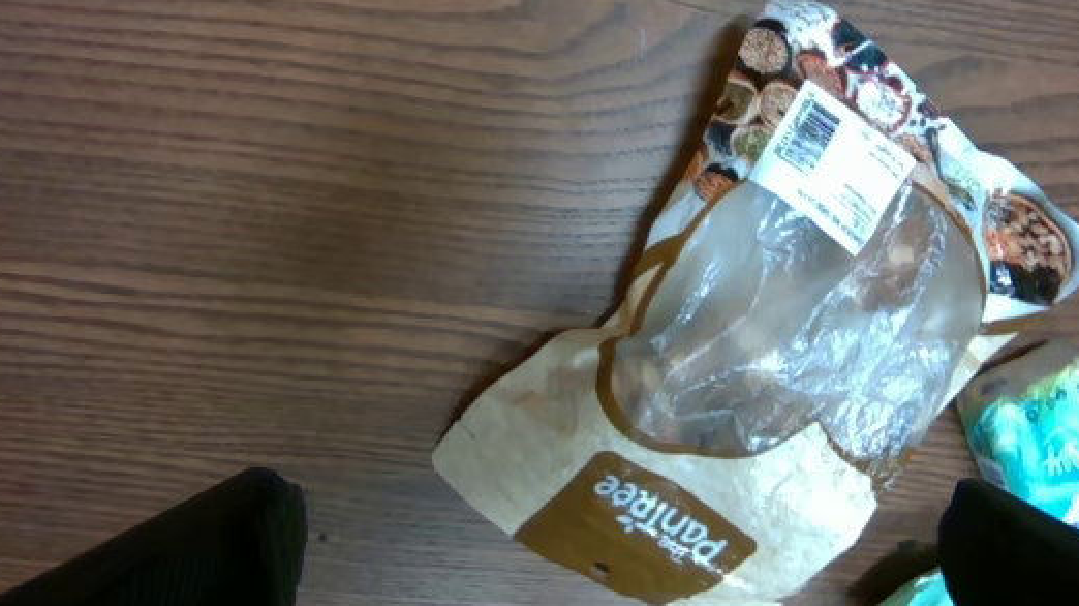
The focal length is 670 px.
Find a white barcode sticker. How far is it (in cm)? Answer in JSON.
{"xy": [831, 158], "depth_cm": 22.1}
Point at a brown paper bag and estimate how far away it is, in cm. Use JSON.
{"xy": [635, 505], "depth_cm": 23.1}
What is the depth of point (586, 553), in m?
0.248
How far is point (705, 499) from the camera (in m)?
0.228
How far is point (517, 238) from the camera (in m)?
0.259
